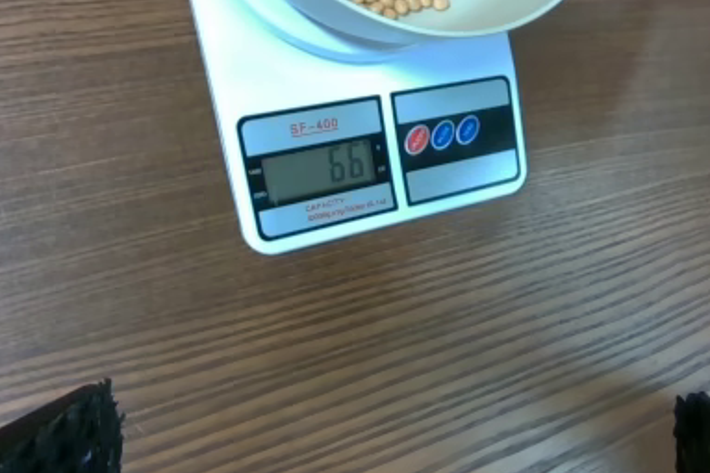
The Euclidean distance from the gripper fingertips to the grey display seen at 330,169 is nineteen centimetres.
From the hand's current position, the white scale seen at 371,132 is to the left.
The axial distance from the jaws to the white scale seen at 371,132 is twenty centimetres.
